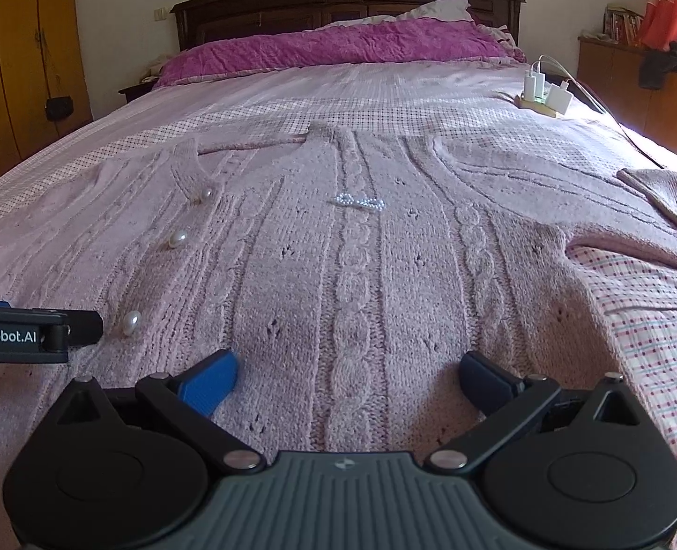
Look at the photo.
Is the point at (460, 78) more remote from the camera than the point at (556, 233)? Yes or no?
yes
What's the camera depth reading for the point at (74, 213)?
28.1 cm
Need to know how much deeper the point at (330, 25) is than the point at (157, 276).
131.0 cm
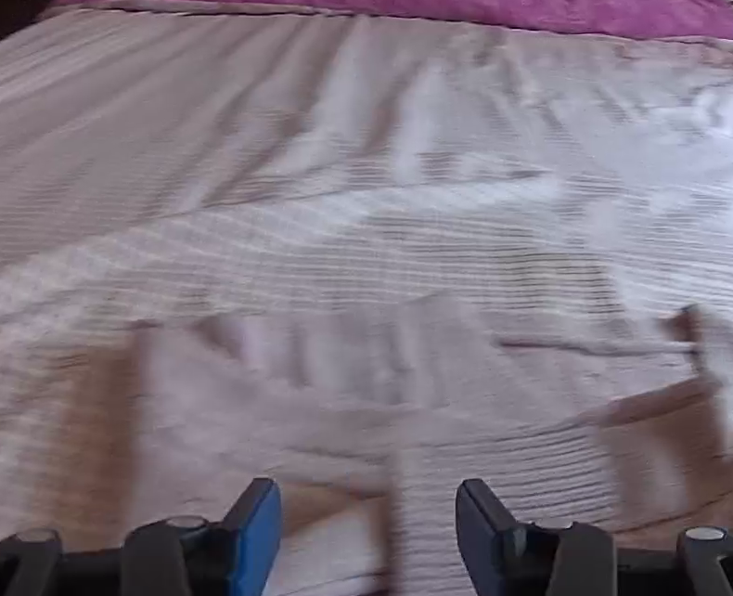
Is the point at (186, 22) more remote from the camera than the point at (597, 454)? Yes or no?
yes
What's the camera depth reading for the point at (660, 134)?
82.4 cm
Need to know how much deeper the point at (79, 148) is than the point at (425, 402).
29.7 cm
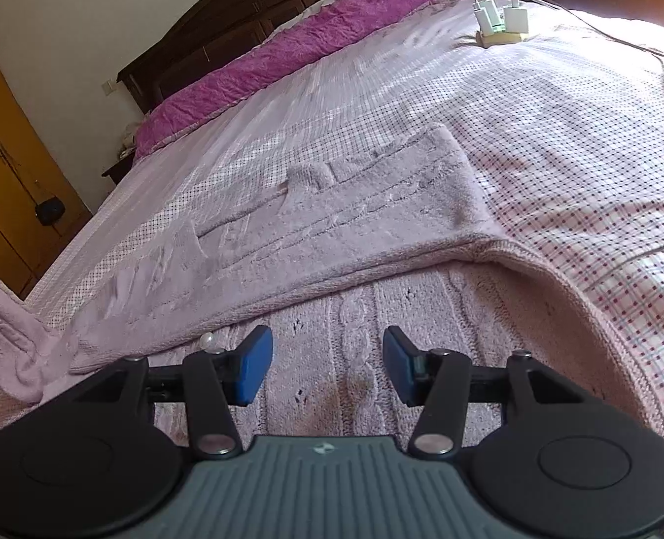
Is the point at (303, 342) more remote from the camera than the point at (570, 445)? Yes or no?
yes
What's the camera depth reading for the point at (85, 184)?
230.2 cm
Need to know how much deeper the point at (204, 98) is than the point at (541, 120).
110.6 cm
